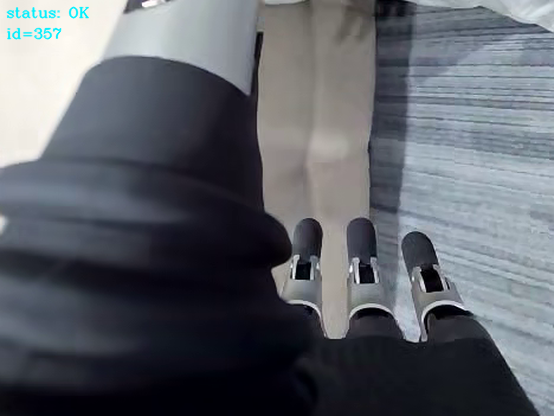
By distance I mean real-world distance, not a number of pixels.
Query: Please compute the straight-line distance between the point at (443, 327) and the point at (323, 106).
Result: 37.4 cm
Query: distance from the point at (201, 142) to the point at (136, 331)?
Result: 3.0 cm
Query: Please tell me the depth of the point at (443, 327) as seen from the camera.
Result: 10.6 cm
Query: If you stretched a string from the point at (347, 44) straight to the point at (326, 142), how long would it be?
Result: 13.3 cm
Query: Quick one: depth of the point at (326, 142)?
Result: 46.5 cm
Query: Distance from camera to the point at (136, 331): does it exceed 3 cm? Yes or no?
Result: Yes
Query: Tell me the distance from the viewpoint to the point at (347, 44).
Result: 45.1 cm
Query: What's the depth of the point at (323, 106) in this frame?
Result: 44.2 cm
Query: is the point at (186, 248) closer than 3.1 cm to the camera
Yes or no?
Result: No
